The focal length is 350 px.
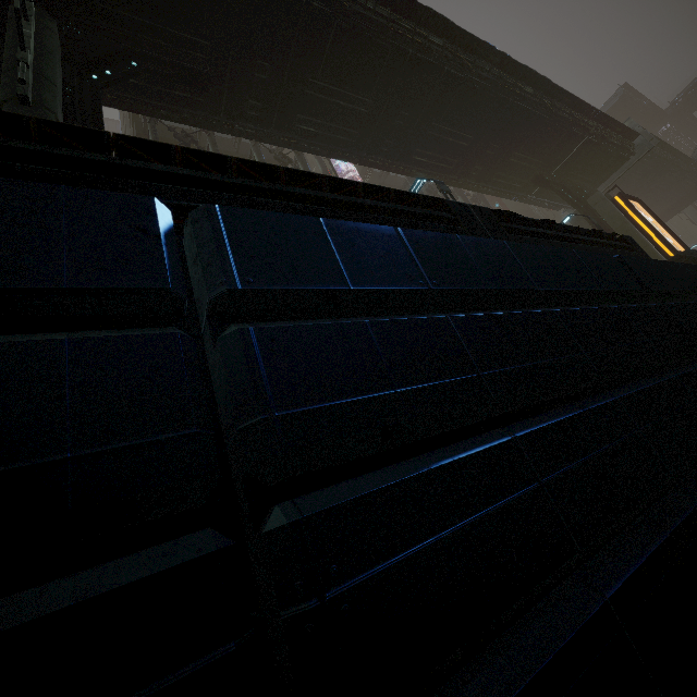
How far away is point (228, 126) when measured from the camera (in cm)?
1291

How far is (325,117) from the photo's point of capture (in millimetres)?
13430

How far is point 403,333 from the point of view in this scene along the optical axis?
231 cm

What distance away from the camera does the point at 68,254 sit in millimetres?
1620

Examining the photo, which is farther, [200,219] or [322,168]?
[322,168]

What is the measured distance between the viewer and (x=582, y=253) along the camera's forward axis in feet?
15.3

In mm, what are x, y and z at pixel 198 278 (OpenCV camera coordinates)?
(-901, -423, 2098)

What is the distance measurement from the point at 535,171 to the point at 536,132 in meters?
3.00

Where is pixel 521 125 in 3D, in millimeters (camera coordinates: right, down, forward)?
(8482, -10944, 17125)

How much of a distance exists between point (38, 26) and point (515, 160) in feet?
65.4

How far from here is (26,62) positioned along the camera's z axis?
592 centimetres

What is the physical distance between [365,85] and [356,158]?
352 cm

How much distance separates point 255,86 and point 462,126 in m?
9.48

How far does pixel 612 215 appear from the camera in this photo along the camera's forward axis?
20328mm

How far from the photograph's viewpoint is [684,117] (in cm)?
4922

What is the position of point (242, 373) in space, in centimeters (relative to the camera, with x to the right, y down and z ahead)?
(-52, 12, 170)

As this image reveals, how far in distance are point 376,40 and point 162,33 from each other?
6668mm

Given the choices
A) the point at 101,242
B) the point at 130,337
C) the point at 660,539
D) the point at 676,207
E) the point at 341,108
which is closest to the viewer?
the point at 130,337

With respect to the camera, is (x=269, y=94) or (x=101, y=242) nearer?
(x=101, y=242)

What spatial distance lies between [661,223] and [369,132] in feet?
48.0

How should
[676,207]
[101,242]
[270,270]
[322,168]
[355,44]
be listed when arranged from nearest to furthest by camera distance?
[101,242]
[270,270]
[355,44]
[322,168]
[676,207]

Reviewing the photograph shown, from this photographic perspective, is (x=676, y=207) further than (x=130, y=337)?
Yes

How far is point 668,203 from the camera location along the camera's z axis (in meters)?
36.8
